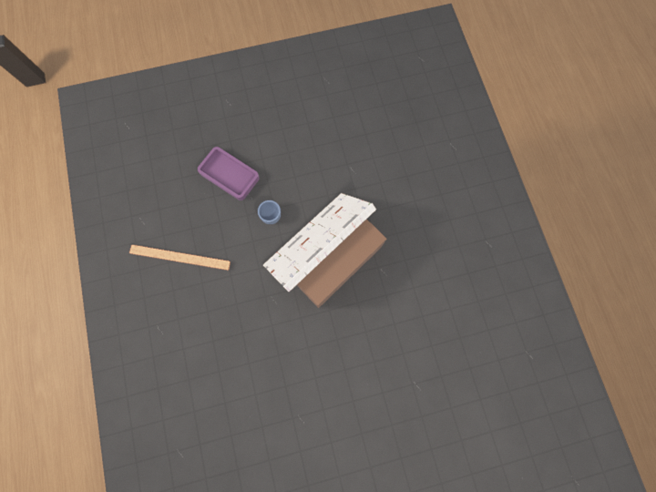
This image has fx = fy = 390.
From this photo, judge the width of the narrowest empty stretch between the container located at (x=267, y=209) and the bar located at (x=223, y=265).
0.08 meters
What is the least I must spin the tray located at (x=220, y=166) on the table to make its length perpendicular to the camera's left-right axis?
58 degrees
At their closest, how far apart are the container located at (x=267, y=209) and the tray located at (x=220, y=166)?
0.03 meters
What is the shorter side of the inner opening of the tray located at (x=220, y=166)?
0.04 meters
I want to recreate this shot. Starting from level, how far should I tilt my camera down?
77 degrees
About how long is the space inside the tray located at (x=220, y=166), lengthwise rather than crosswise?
0.08 meters
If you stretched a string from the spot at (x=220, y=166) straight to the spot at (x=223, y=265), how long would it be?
0.16 meters
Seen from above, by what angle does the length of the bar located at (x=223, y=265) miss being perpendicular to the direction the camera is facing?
10 degrees
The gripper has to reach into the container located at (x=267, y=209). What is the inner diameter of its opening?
0.03 meters
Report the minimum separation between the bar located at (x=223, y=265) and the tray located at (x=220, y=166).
0.10 meters
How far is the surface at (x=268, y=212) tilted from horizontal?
1 degree
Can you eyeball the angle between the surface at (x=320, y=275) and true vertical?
90 degrees
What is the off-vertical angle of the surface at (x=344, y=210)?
40 degrees
